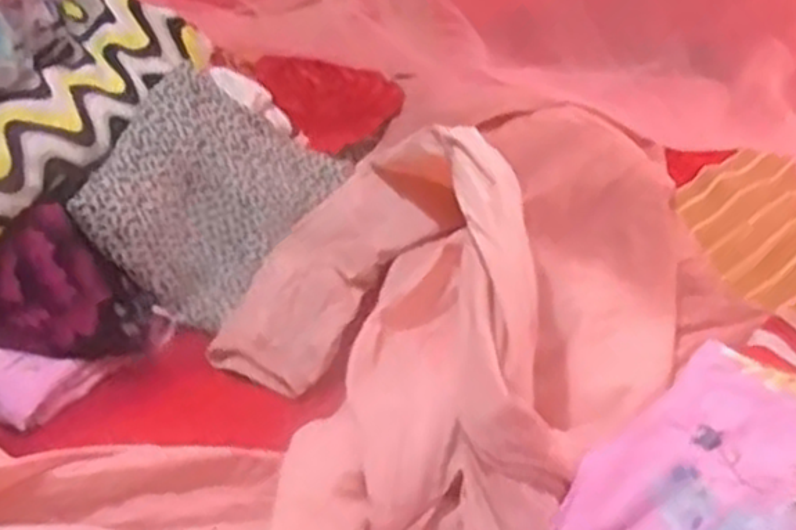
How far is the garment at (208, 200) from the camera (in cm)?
74.3
